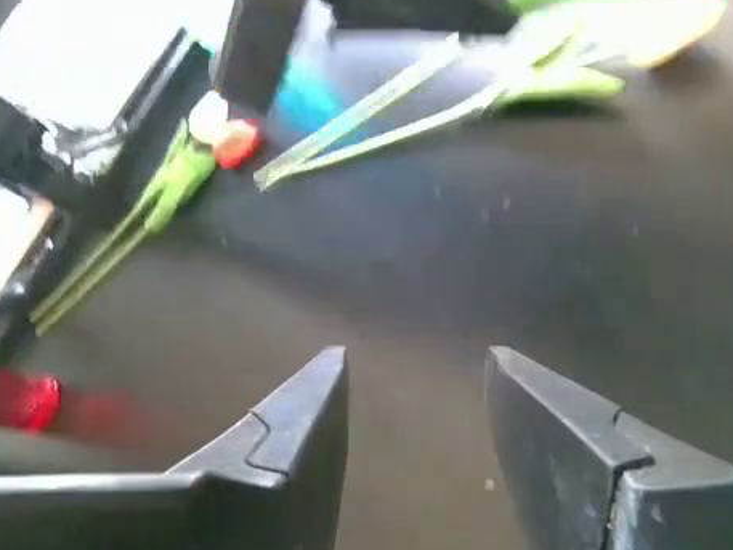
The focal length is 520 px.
Checking: how far is point 267,64 from my camera right now?
A) 16.4 centimetres
B) 30.9 centimetres
Answer: A
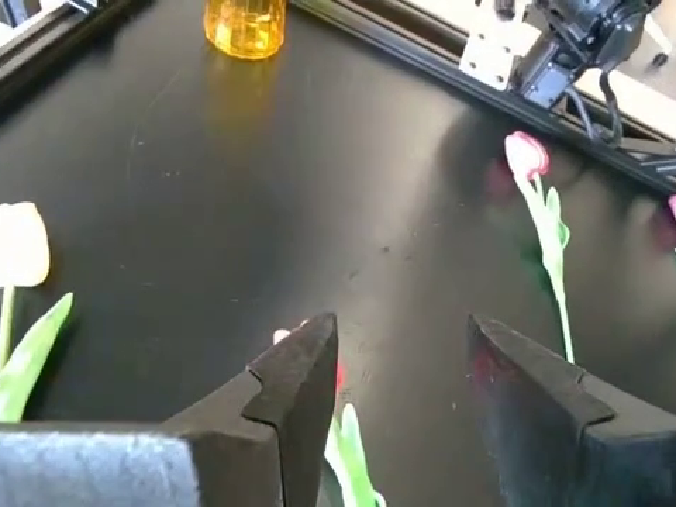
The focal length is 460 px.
Checking: how far is point 420,211 from my camera right now?
A) 36.3 centimetres
B) 23.8 centimetres
C) 15.5 centimetres
D) 10.2 centimetres
Answer: A
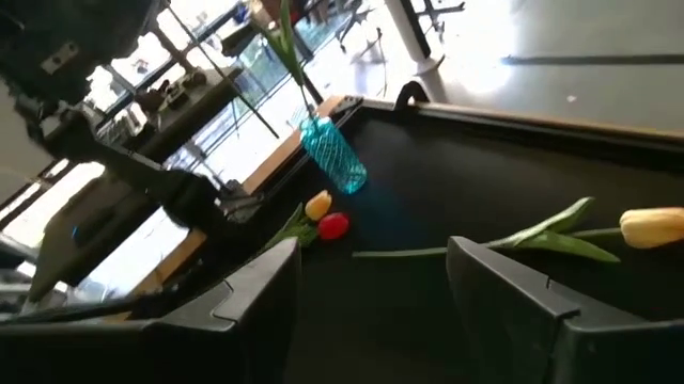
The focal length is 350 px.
Checking: how far is point 182,207 from my camera right now?
A) 155.4 centimetres
B) 32.1 centimetres
C) 54.3 centimetres
D) 91.9 centimetres
Answer: C
